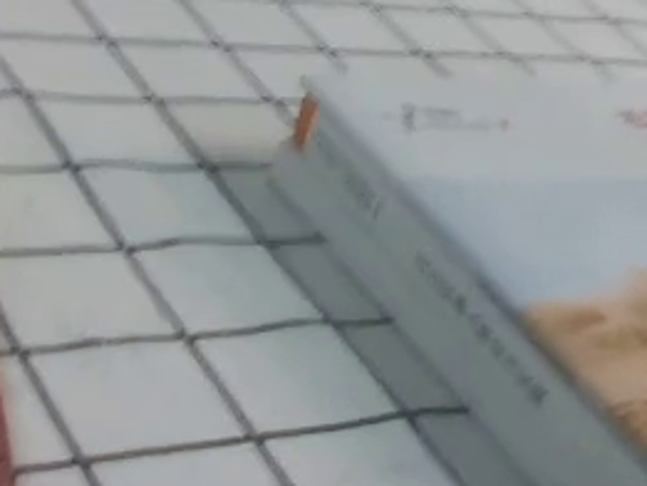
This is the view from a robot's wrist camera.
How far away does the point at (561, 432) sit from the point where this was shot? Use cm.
38.0 cm.
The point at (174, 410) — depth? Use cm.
36.5 cm.
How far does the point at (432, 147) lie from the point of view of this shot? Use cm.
45.4 cm.
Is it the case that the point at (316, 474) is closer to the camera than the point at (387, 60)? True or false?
True.
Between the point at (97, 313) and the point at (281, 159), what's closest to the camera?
The point at (97, 313).
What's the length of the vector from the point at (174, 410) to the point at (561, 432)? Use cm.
9.8 cm.
